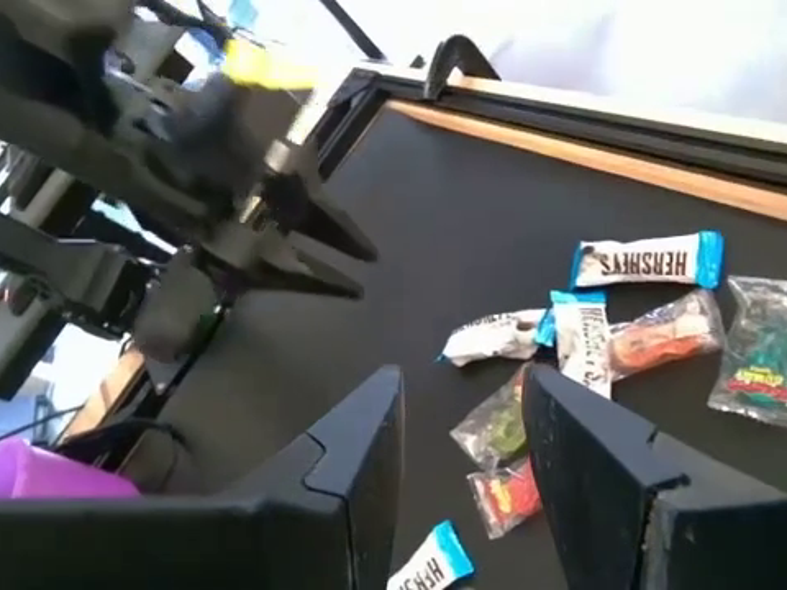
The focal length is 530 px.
What's the distance from the claw tips to the blue-edged packet seen at (681, 259)? Roughly is fine.

~243 millimetres.

